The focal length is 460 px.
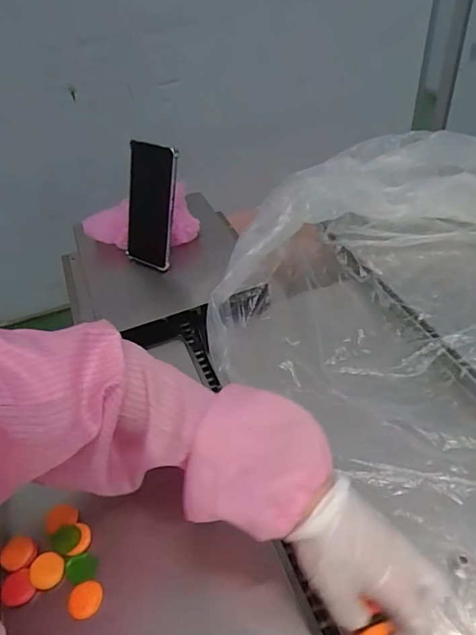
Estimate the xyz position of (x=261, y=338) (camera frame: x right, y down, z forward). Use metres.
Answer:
(0.030, 0.027, 0.584)

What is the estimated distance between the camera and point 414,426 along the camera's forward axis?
47.1 centimetres

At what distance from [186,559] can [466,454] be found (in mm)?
279

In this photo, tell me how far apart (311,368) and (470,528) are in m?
0.218

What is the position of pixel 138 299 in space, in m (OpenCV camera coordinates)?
(-0.153, -0.028, 0.709)

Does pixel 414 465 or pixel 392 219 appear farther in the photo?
pixel 392 219

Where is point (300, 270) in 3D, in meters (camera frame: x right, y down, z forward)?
(0.088, -0.066, 0.654)

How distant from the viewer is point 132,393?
0.356 meters

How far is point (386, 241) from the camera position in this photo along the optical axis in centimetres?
63.1

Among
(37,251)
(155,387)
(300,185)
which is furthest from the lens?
(37,251)

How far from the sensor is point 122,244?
2.266 feet

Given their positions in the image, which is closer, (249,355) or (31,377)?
(31,377)

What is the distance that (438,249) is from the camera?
624 millimetres

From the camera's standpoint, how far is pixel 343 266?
62.1 centimetres

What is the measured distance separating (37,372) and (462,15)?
6.340 feet

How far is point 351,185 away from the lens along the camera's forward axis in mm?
638

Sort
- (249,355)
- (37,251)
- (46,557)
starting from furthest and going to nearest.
(37,251)
(249,355)
(46,557)

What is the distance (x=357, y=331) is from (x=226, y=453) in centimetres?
30.5

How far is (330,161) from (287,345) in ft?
0.854

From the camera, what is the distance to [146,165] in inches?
24.80

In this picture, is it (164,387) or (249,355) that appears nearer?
(164,387)

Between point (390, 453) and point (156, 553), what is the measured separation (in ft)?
0.780

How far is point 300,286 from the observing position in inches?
25.34
